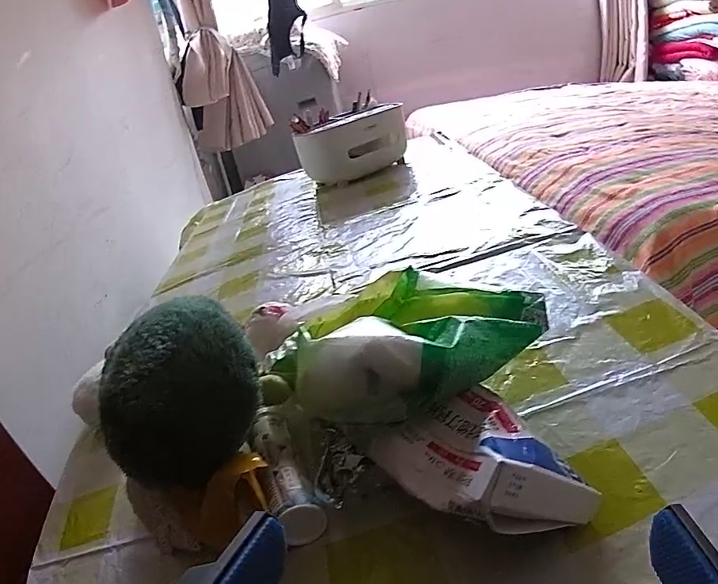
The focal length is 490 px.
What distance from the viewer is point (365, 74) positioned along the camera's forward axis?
2601 mm

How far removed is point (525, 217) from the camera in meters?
0.534

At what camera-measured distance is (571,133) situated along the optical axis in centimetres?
85.6

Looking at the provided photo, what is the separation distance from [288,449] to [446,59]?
2.789 metres

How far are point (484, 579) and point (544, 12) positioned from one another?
10.235ft

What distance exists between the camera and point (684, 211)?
443 mm

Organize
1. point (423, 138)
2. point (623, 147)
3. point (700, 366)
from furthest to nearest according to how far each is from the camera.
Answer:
point (423, 138)
point (623, 147)
point (700, 366)

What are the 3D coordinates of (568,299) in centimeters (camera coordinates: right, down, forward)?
(16.5, 0.3, 36.0)

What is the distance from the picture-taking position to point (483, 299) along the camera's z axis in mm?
263

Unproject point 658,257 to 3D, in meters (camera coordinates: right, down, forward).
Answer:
(0.297, -0.046, 0.425)

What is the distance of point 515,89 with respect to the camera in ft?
8.787

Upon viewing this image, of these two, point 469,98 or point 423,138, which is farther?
point 469,98

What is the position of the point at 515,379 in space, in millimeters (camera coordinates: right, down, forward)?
(100, 55, 296)

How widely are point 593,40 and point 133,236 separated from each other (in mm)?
2823

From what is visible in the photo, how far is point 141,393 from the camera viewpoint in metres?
0.212

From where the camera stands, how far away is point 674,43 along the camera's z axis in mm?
2077

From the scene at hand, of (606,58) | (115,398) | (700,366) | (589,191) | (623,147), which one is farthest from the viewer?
(606,58)

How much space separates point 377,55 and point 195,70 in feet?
4.174

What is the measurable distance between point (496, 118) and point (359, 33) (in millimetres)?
1725

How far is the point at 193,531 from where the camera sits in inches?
9.30

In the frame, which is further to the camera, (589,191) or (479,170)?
(479,170)

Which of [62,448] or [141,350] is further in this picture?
[62,448]

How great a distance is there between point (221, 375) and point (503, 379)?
0.177 m
